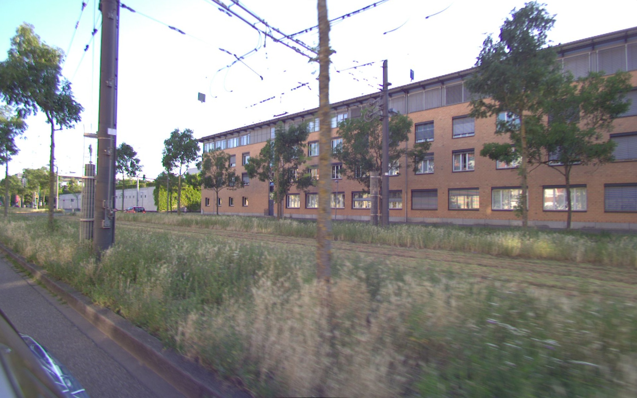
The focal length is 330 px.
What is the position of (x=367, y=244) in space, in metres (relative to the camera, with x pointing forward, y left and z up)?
(12.91, -2.10, -1.77)

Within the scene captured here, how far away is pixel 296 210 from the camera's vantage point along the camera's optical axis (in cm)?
4531

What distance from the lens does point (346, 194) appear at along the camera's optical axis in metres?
39.4

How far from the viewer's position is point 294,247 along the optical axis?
39.0 feet

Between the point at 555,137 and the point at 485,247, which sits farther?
the point at 555,137

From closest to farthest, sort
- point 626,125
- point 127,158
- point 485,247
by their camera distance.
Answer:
point 485,247 → point 626,125 → point 127,158

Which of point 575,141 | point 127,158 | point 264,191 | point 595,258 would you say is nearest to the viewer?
point 595,258

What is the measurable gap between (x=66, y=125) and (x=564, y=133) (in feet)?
75.4

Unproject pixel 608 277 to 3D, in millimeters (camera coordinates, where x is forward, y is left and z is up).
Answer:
(7026, -6267, -1634)

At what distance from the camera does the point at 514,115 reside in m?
11.8

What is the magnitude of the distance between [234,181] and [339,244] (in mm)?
36017

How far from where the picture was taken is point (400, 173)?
3491 centimetres

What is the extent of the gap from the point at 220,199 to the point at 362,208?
2875 cm

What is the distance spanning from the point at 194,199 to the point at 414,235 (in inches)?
2942

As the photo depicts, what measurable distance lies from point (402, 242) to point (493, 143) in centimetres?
2193

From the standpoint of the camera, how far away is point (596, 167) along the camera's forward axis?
24.5m

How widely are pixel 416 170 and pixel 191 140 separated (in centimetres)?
1973

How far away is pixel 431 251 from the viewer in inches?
441

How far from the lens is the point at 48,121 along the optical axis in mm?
12043

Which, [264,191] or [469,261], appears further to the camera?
[264,191]

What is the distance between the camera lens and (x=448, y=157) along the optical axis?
104 feet

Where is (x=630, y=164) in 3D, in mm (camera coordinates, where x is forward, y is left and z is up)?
(23272, -22272, 2303)

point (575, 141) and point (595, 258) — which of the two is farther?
point (575, 141)
